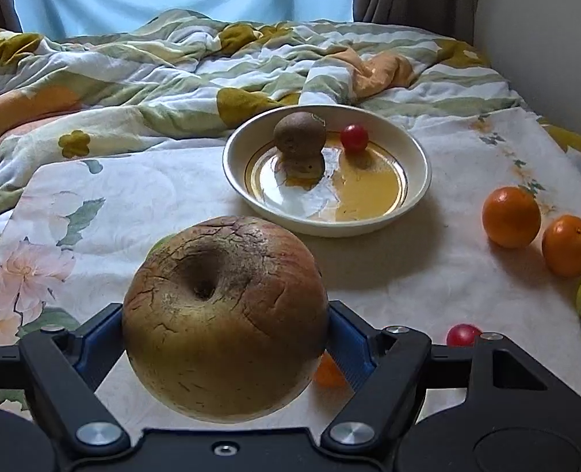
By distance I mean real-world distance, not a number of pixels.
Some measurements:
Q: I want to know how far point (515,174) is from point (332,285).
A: about 26.9 cm
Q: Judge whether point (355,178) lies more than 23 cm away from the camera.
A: yes
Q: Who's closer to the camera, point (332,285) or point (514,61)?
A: point (332,285)
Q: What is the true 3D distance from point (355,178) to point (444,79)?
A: about 72.3 cm
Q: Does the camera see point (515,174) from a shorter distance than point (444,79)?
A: yes
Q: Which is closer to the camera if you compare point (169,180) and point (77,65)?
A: point (169,180)
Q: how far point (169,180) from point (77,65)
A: about 64.1 cm
